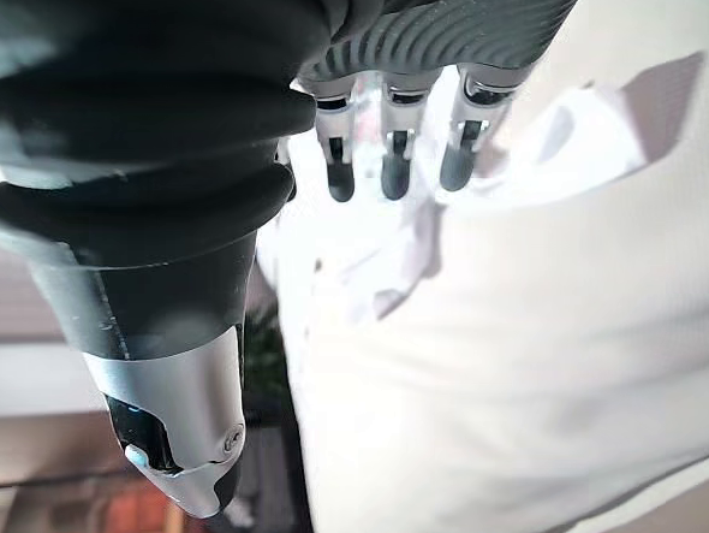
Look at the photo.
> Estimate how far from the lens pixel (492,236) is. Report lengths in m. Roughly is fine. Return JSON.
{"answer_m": 0.30}
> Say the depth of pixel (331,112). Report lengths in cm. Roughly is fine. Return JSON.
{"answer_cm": 14}
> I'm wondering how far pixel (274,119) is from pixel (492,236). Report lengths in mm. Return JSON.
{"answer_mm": 267}
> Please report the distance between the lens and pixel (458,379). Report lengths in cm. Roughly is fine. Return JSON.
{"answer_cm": 35}
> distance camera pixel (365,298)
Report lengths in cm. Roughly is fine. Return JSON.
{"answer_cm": 42}
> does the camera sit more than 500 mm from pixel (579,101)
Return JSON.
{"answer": false}
